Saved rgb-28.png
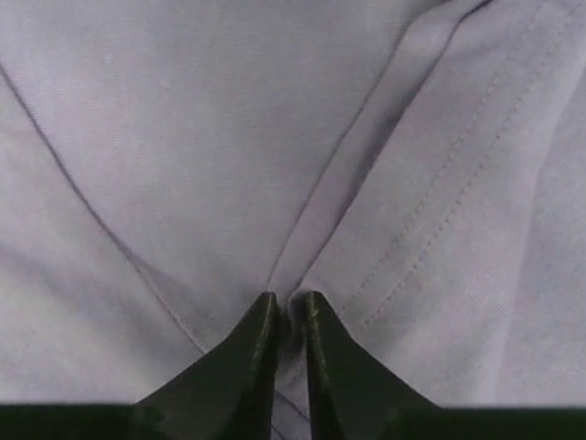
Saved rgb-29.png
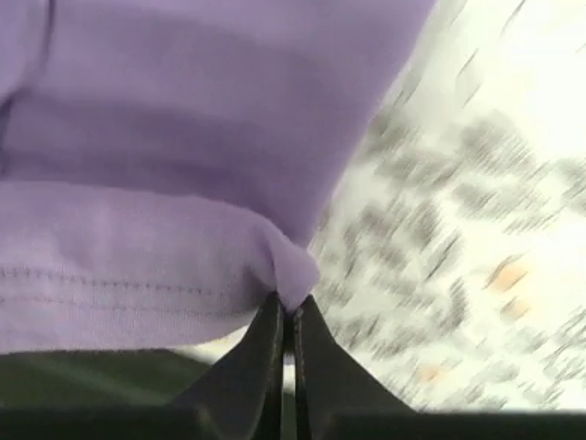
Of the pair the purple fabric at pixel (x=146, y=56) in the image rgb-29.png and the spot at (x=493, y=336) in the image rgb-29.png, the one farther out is the spot at (x=493, y=336) in the image rgb-29.png.
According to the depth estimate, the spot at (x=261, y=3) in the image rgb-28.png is 14.7 cm from the camera.
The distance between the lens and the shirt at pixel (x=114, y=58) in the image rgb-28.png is 15.2 cm.
